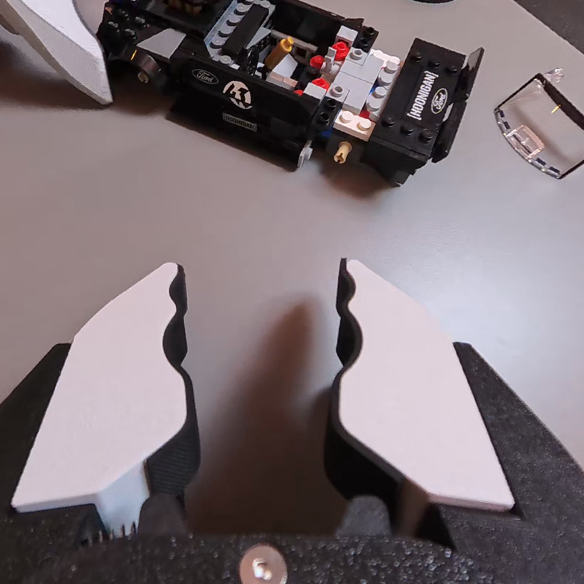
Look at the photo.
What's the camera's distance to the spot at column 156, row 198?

16.7 centimetres or so.

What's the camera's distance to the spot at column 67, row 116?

17.5 centimetres or so.

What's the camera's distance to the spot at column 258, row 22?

17.4 centimetres or so.

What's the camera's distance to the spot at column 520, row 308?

17.2 centimetres or so.

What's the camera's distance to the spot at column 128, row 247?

15.7 centimetres or so.

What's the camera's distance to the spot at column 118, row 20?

16.6 centimetres or so.

